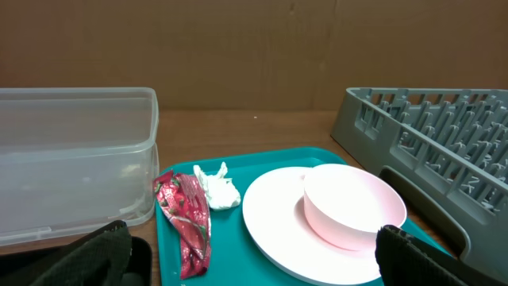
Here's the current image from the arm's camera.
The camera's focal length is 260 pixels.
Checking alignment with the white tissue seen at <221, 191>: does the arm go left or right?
left
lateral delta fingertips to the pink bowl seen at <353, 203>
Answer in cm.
right by 13.6 cm
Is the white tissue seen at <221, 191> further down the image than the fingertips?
no
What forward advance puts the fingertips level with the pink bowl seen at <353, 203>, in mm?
approximately 211 mm
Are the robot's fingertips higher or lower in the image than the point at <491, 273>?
higher
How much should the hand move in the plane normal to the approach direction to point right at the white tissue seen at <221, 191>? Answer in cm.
left by 4.2 cm / down by 12.4 cm
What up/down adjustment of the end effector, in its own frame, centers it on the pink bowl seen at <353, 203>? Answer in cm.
down by 15.7 cm
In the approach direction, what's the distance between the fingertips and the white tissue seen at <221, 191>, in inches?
approximately 7.6 in
